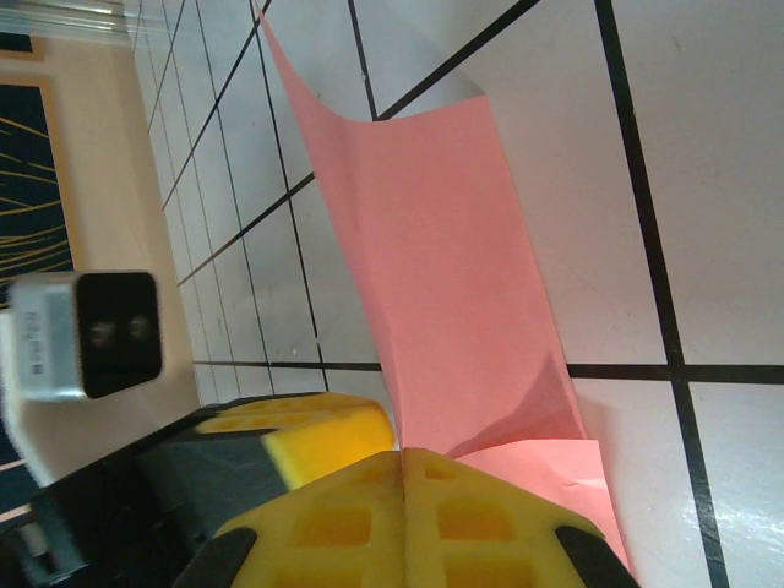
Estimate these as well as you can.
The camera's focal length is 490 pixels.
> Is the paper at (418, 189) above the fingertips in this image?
yes
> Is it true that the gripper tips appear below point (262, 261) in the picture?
yes
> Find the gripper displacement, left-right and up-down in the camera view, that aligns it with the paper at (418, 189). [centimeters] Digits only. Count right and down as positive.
[0.6, -3.6]
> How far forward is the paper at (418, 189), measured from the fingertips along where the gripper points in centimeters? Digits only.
7.9
